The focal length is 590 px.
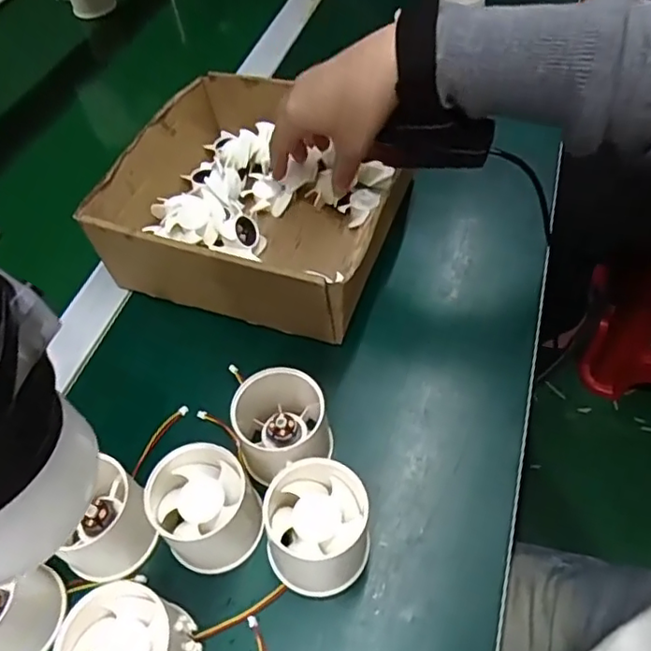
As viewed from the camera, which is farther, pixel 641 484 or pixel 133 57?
pixel 133 57

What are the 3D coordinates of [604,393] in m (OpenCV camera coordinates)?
(0.557, 0.135, 1.187)

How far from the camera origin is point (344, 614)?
0.307 metres

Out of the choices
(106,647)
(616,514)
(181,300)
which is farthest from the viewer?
(616,514)

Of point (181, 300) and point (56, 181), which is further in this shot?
point (56, 181)

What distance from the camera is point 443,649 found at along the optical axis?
0.973ft

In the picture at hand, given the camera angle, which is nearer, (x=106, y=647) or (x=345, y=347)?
(x=106, y=647)

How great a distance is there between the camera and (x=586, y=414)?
1.169m

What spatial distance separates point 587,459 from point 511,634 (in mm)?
723

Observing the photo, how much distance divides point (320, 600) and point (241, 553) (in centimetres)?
5.0

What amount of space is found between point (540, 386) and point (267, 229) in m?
0.886

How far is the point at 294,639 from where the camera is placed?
0.302 m

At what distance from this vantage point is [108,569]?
324mm

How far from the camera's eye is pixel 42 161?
4.565 feet

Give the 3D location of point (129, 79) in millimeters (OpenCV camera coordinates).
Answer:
(-443, -555, 1345)

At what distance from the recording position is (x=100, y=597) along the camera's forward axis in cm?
28.6

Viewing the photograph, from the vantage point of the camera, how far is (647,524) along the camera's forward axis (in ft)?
3.515

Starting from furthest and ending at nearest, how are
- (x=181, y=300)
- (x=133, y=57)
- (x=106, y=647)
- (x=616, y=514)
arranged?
1. (x=133, y=57)
2. (x=616, y=514)
3. (x=181, y=300)
4. (x=106, y=647)

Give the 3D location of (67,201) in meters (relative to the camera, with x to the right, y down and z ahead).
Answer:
(-0.638, -0.307, 1.472)

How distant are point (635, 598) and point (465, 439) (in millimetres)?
223

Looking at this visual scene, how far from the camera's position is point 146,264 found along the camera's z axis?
0.409m

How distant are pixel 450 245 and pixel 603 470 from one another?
86.4 cm

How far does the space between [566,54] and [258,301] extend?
0.232 meters
